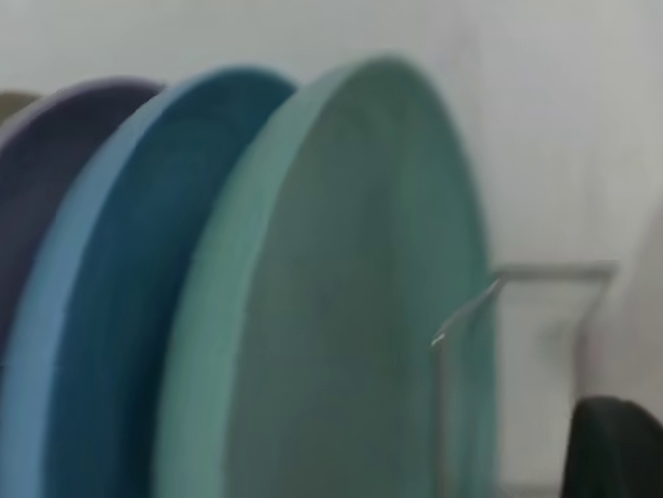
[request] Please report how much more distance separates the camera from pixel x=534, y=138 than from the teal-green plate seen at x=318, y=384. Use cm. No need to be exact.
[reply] 11cm.
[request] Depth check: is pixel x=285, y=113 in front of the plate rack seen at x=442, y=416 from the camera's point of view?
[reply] Yes.
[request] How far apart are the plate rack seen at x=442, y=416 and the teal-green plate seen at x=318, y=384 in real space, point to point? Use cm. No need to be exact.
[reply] 10cm.
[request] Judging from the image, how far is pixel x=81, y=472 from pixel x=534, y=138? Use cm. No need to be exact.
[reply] 22cm.
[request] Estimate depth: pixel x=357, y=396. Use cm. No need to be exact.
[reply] 28cm.
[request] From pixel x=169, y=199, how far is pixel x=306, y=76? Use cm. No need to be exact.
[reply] 17cm.
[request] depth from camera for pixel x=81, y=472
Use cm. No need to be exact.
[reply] 20cm.
